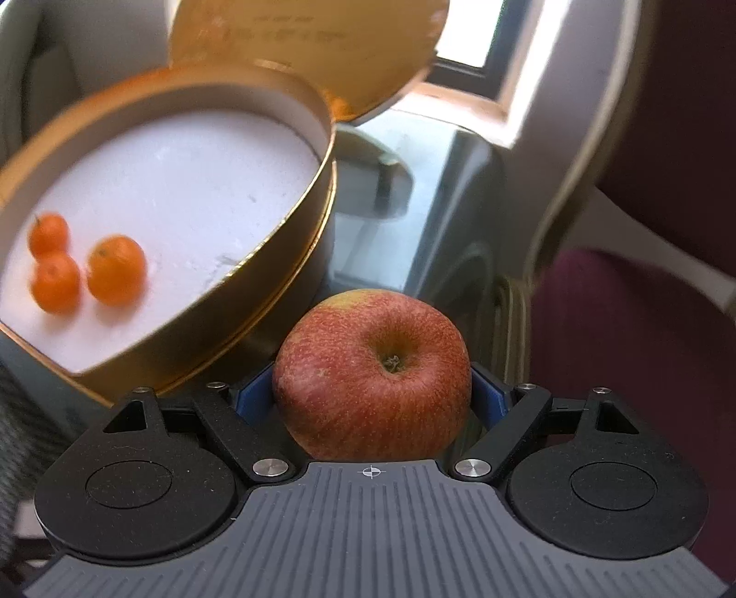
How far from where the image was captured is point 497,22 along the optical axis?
0.350m

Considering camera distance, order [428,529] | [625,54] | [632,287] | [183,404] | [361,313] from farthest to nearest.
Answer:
[632,287], [625,54], [361,313], [183,404], [428,529]

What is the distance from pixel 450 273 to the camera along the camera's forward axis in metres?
0.285

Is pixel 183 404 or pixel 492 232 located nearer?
pixel 183 404

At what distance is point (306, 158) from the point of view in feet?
0.938

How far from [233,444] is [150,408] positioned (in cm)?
2.9

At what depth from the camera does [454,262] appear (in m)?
0.293

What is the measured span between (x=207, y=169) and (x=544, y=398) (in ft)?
1.027

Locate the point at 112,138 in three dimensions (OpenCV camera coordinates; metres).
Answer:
(-0.324, -0.189, 0.294)

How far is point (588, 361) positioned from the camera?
231 millimetres

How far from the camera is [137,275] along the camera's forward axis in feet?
0.593

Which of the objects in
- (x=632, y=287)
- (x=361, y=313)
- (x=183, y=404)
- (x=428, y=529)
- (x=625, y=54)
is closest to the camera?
(x=428, y=529)

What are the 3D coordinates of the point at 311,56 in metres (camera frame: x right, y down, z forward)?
(-0.071, -0.253, 0.298)

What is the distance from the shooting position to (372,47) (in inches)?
11.28

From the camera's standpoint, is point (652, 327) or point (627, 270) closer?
point (652, 327)

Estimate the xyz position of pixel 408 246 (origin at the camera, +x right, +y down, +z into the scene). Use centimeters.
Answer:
(2.6, -4.1, 29.2)

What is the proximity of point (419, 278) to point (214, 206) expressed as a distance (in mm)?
177

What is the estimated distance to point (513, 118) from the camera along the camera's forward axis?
403 mm

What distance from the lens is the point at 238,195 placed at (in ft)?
0.846

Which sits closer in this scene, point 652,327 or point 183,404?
point 183,404

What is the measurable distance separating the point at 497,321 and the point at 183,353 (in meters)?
0.245

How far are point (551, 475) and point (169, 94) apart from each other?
453 mm

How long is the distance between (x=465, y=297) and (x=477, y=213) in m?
0.111
